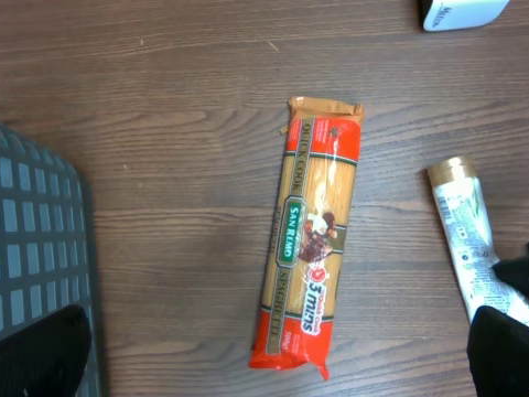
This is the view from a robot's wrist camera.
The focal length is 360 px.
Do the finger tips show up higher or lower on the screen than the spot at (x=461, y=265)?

The finger tips are lower in the photo.

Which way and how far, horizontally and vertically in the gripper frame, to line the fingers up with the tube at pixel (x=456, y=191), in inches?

It's 7.9 inches right and 3.5 inches down.

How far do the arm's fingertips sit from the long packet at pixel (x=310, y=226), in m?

0.309 meters.

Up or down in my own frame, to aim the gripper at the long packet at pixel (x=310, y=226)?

It's down in the gripper's frame.

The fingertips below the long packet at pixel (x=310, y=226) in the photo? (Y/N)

Y.

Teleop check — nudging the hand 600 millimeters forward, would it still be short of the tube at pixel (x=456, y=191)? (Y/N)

N

